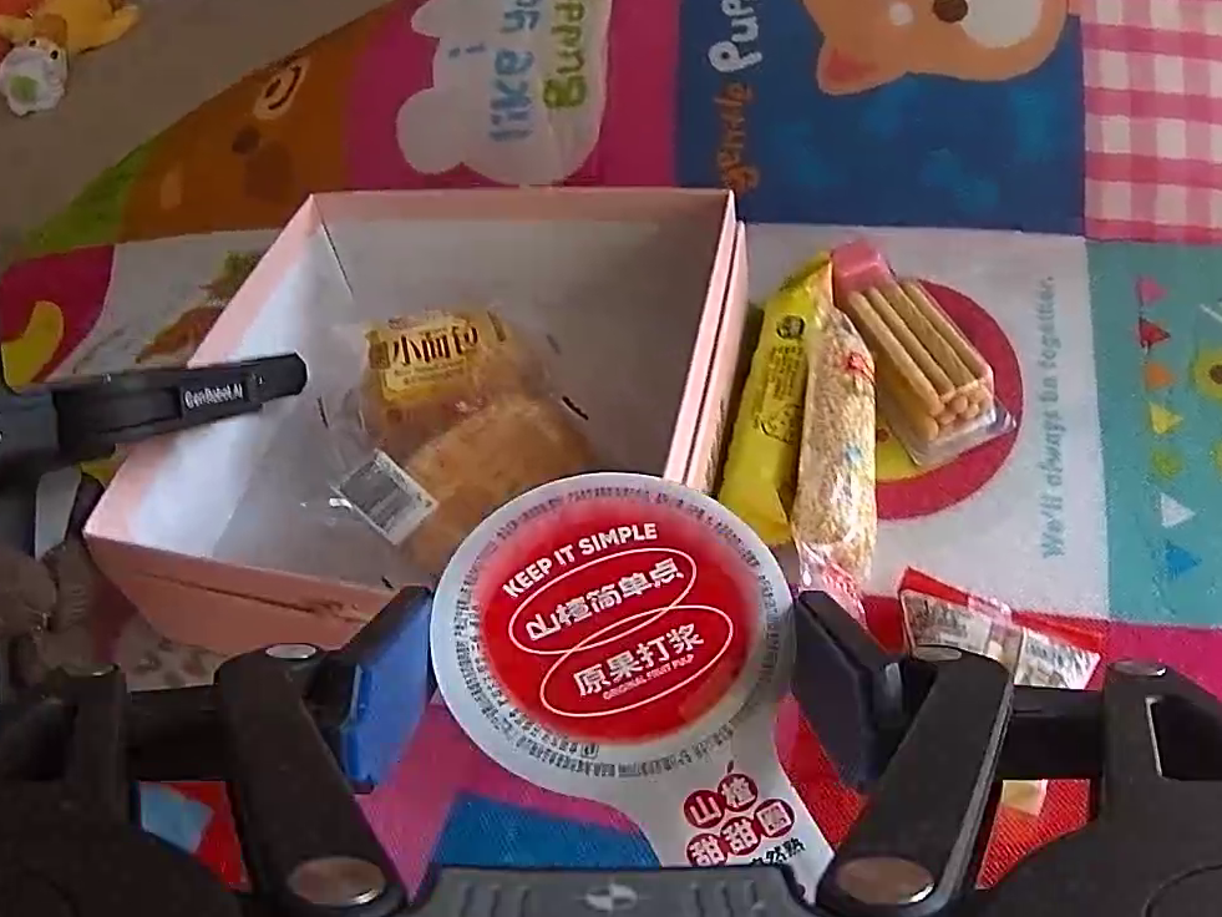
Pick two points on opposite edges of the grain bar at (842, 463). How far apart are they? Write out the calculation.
Actual span ≈ 2.8 cm
Opposite edges: (797, 463), (876, 463)
Span in pixels = 876 − 797 = 79 px
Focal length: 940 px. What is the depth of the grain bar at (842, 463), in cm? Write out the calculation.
Depth = focal length × actual span / span in pixels = 940 × 2.8 / 79 = 33.3 cm
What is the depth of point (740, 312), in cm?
38.2
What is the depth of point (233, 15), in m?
1.078
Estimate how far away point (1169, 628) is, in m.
0.267
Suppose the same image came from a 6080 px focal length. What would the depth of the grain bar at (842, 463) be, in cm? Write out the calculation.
Depth = focal length × actual span / span in pixels = 6080 × 2.8 / 79 = 215.5 cm
